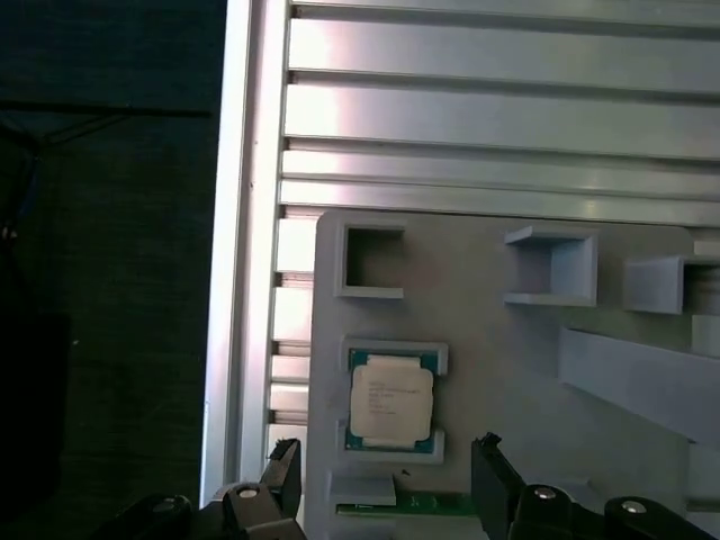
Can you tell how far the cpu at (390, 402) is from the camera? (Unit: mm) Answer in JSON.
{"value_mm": 237}
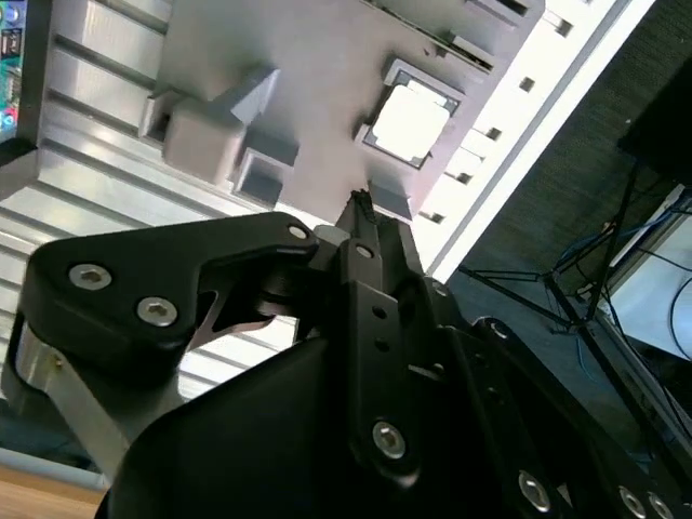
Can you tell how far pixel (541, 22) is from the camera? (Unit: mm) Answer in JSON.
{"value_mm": 281}
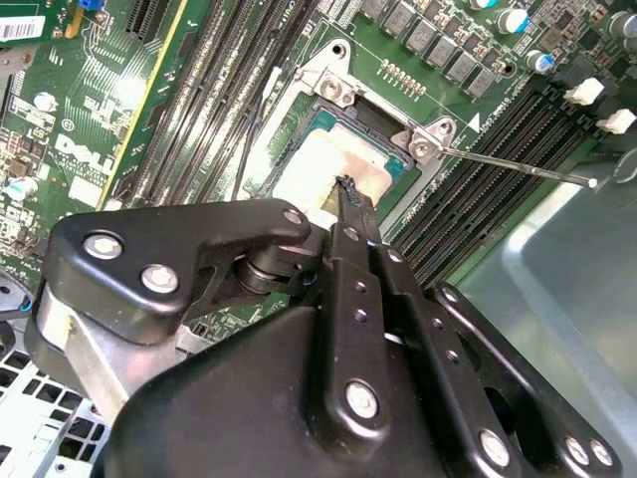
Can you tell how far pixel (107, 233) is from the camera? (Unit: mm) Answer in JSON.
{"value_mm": 75}
